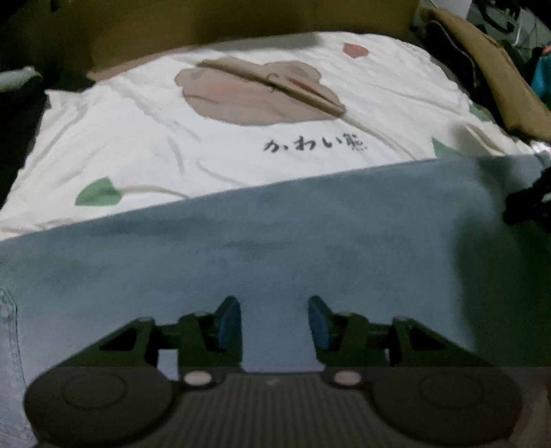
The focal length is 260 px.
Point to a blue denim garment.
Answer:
(275, 248)

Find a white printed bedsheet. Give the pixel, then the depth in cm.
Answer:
(137,137), 19.8 cm

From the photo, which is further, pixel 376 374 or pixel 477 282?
pixel 477 282

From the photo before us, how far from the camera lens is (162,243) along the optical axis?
16.0 cm

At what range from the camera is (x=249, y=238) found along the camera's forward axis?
0.162m

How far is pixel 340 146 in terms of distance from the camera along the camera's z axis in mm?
197

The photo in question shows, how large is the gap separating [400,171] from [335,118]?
81 millimetres

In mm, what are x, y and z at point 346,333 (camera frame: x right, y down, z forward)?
(27, 33, 82)

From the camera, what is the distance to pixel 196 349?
2.88 inches

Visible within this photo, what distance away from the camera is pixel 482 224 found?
163 mm

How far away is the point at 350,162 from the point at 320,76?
0.147 meters

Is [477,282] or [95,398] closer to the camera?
[95,398]

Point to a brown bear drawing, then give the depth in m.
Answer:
(255, 92), 0.228 m

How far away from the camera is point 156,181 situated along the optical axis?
17.7 centimetres

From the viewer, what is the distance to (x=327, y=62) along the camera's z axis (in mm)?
275

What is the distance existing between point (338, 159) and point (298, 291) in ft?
0.362

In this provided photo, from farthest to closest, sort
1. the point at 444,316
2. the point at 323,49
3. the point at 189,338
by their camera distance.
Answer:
the point at 323,49, the point at 444,316, the point at 189,338

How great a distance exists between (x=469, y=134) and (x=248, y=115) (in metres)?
0.274

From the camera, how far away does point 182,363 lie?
0.065 meters

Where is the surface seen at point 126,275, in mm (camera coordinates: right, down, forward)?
(-95, 25, 149)
